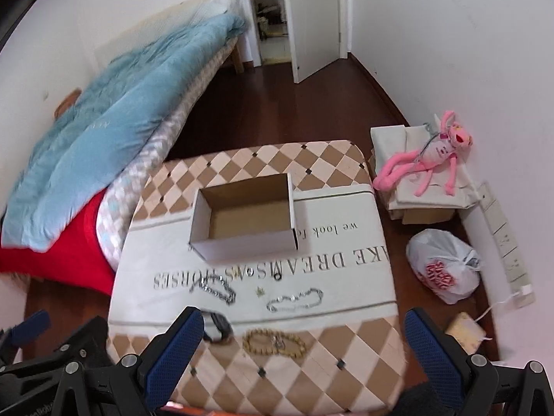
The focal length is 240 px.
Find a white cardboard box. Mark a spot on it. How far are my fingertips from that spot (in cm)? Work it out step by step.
Where the fingertips would meet: at (306, 306), depth ≈ 12.9 cm
White cardboard box: at (244, 219), depth ≈ 45.9 cm
Ahead = object depth - fingertip depth = 45.9 - 12.9 = 33.0 cm
Right of the fingertips ≈ -11.8 cm
Down from the fingertips ≈ -7.8 cm
Total distance = √(ahead² + right² + down²) = √(33.0² + (-11.8)² + (-7.8)²) = 35.9 cm
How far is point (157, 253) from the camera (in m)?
0.44
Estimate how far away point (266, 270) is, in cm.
40.9
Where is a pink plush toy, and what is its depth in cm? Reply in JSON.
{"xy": [453, 136], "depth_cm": 66.6}
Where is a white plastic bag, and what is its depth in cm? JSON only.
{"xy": [446, 264], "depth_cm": 65.8}
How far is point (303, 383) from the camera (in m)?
0.32
